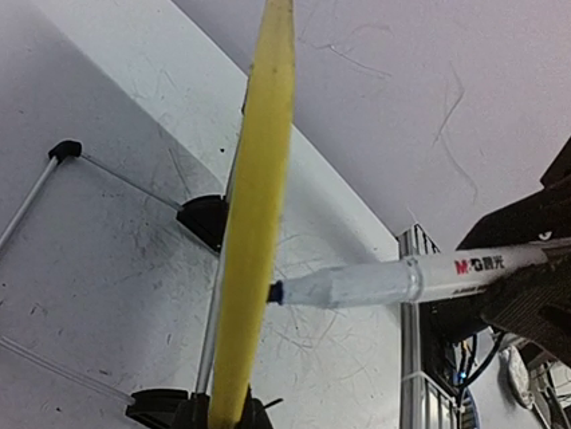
which one closer to camera, the point at column 0, row 353 or the point at column 236, row 390?
the point at column 236, row 390

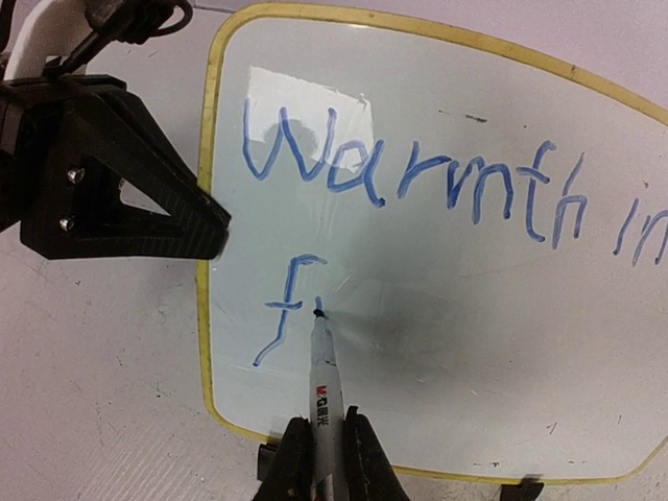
which one closer to camera, the point at column 464, row 19 or the point at column 277, row 90?
the point at column 277, row 90

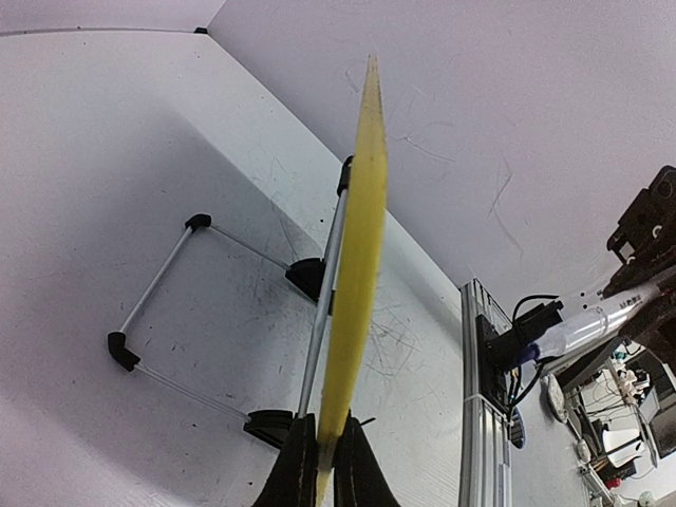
which one closer to camera, the point at column 373, row 482 or the point at column 577, row 194?
the point at column 373, row 482

